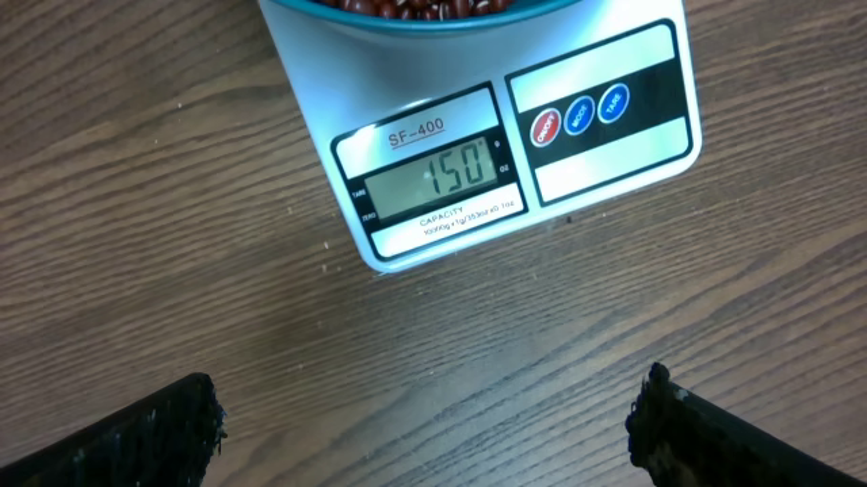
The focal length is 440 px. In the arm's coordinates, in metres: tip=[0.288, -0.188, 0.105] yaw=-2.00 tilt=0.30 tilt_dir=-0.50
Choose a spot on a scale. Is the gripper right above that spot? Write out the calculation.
Scale: at (595, 129)
Spot straight below the gripper: (428, 278)
Error right in the image ~ 0.067 m
Error up in the image ~ 0.067 m
Image right, in the arm's axes = (cos(yaw), sin(yaw)) = (cos(-2.00), sin(-2.00)) = (-0.416, -0.909)
Image up, in the arm's axes = (-sin(yaw), cos(yaw)) = (0.909, -0.416)
Move = error right * image right + error up * image up = 0.067 * (-0.416, -0.909) + 0.067 * (0.909, -0.416) = (0.033, -0.089) m
Target = tip + move = (0.288, -0.188) + (0.033, -0.089) = (0.321, -0.277) m
Length of the move = sqrt(0.033**2 + (-0.089)**2) = 0.095 m
Lined up (within 0.02 m)? 0.095 >= 0.02, so no
